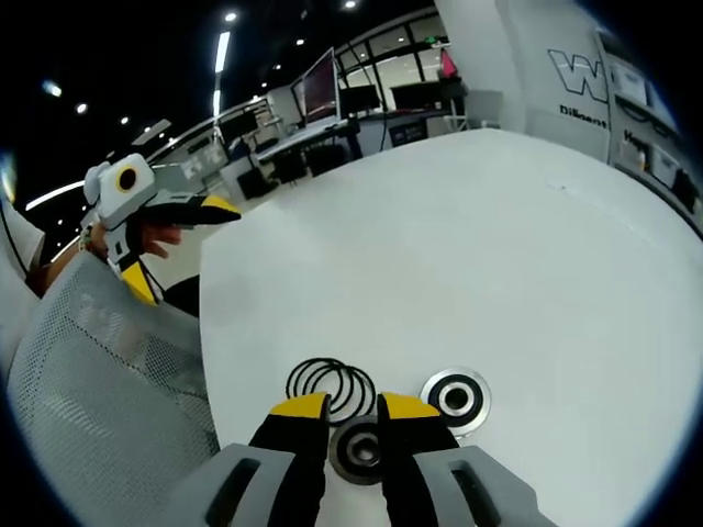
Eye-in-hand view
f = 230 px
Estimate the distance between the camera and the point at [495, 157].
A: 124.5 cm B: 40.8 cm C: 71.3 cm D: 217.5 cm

B

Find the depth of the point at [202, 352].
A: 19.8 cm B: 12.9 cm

A

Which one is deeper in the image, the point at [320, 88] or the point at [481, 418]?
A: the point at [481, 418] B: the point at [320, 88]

B

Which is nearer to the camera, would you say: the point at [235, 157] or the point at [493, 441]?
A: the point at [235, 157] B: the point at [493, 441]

B

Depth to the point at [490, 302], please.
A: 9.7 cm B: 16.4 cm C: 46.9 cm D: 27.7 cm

B

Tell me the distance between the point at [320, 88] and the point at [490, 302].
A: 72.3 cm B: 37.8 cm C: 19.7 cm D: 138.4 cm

A

